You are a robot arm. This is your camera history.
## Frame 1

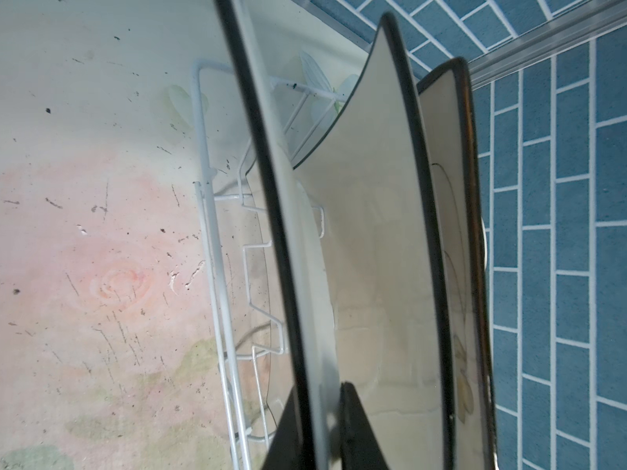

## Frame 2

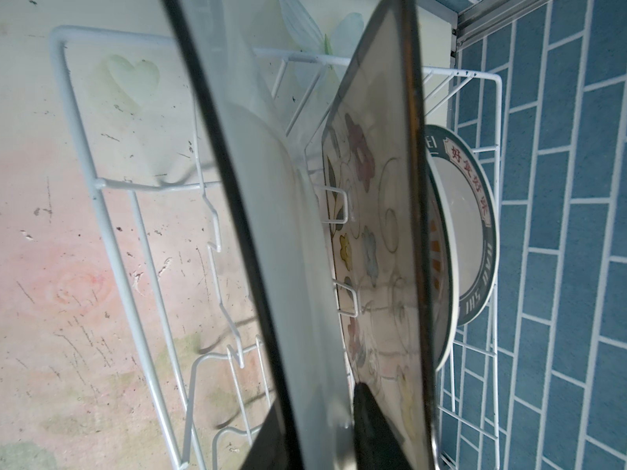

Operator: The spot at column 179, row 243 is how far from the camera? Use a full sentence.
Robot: From where the picture was taken, the spot at column 179, row 243 is about 23.9 centimetres away.
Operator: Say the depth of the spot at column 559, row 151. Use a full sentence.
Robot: The estimated depth of the spot at column 559, row 151 from the camera is 34.5 centimetres.
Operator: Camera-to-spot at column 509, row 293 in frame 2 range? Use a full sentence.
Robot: By my estimate, the spot at column 509, row 293 in frame 2 is 39.6 centimetres from the camera.
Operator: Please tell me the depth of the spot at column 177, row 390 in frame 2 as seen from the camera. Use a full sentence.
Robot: Seen from the camera, the spot at column 177, row 390 in frame 2 lies at a depth of 24.5 centimetres.
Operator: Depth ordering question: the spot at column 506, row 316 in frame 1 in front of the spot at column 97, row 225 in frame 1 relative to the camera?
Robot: No
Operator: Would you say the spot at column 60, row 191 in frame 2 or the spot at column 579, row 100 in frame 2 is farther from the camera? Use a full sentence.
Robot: Depth comparison of the spot at column 60, row 191 in frame 2 and the spot at column 579, row 100 in frame 2: the farther is the spot at column 579, row 100 in frame 2.
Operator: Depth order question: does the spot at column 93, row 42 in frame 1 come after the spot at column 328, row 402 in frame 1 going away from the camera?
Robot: Yes
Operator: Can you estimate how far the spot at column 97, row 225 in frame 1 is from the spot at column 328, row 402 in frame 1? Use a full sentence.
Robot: The distance separating the spot at column 328, row 402 in frame 1 and the spot at column 97, row 225 in frame 1 is roughly 22.7 centimetres.
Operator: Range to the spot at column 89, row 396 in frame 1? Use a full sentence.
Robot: The camera is separated from the spot at column 89, row 396 in frame 1 by 20.2 centimetres.
